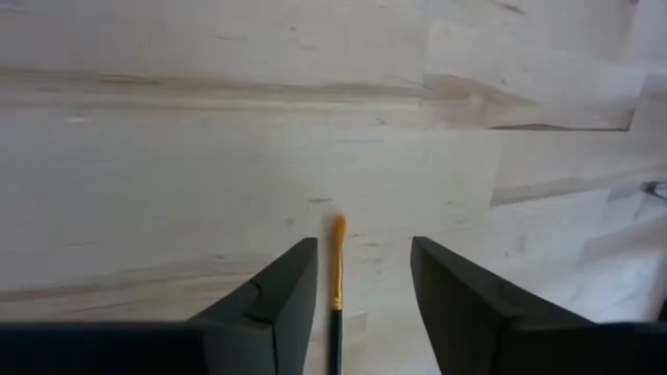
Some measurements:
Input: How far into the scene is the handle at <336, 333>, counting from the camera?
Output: The estimated depth of the handle at <336, 333> from the camera is 0.153 m.
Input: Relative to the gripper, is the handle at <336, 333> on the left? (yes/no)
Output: yes
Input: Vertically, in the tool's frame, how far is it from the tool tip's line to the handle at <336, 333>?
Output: The gripper's vertical error to the handle at <336, 333>, expressed in its own frame, is 0.058 m down.
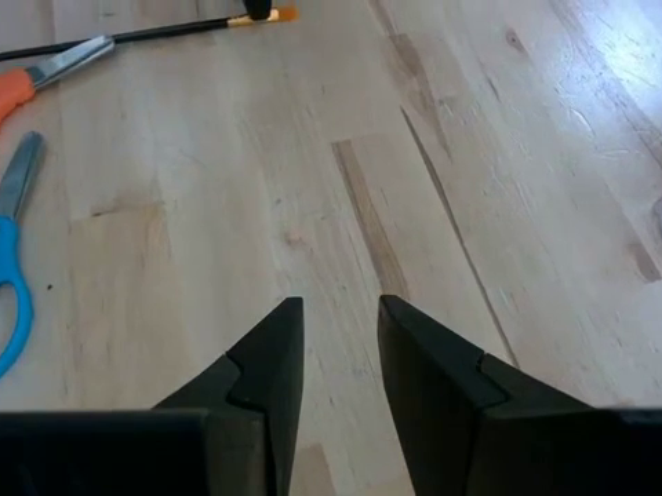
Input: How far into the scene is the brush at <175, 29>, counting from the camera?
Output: The estimated depth of the brush at <175, 29> from the camera is 0.256 m.
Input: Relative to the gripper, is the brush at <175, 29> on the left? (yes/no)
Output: yes
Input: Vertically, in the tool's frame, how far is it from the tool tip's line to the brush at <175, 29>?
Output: The gripper's vertical error to the brush at <175, 29>, expressed in its own frame, is 0.081 m up.
